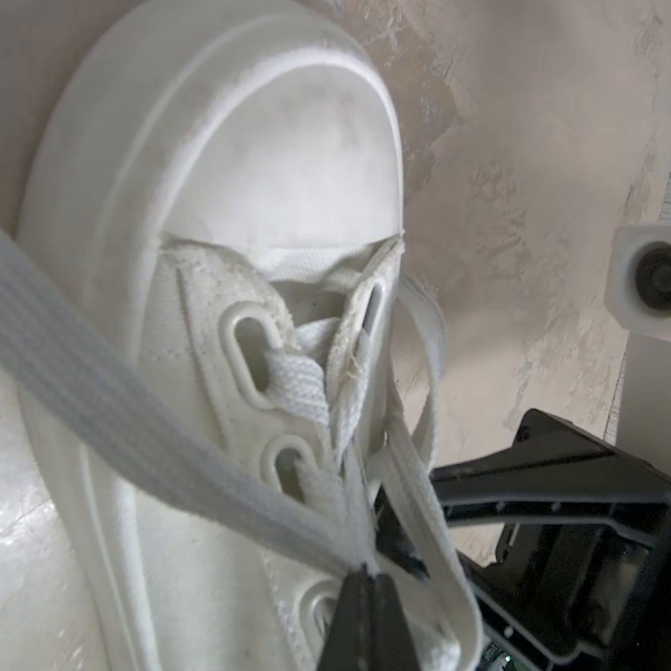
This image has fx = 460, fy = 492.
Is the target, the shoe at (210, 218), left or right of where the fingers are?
Left.
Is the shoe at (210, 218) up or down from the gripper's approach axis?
Up.
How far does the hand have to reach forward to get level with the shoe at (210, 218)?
3.2 cm.
